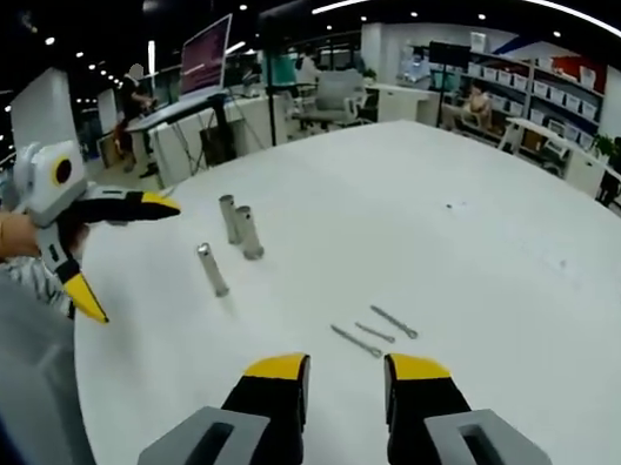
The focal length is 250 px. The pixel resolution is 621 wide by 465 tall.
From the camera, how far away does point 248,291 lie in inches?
10.07

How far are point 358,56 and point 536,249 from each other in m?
6.511

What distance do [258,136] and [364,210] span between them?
189.5 cm

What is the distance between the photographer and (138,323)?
0.222m

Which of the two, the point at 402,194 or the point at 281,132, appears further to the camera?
the point at 281,132

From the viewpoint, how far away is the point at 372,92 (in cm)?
326.0

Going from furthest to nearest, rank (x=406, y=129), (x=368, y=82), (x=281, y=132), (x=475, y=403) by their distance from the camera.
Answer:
1. (x=368, y=82)
2. (x=281, y=132)
3. (x=406, y=129)
4. (x=475, y=403)

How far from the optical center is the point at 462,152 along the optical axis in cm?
61.9

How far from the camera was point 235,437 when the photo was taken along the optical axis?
0.049 meters

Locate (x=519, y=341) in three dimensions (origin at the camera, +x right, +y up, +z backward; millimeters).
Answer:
(205, -107, -165)

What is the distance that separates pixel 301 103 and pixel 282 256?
9.006 ft

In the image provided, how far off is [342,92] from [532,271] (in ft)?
9.288

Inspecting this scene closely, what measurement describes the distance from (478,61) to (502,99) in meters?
0.944

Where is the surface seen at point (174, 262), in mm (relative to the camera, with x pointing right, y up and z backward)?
(-187, -38, -303)

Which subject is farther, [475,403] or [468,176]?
[468,176]

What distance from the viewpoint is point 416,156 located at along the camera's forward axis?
0.562 m

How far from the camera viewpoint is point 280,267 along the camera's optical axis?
284mm

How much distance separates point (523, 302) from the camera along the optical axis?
0.656 ft

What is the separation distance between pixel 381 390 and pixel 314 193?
328mm

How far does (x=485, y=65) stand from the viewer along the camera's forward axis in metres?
3.172

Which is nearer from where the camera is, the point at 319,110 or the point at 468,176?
the point at 468,176

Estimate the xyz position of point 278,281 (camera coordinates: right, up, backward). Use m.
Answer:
(-0.036, -0.053, -0.266)

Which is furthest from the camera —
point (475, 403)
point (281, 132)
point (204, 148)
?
point (281, 132)
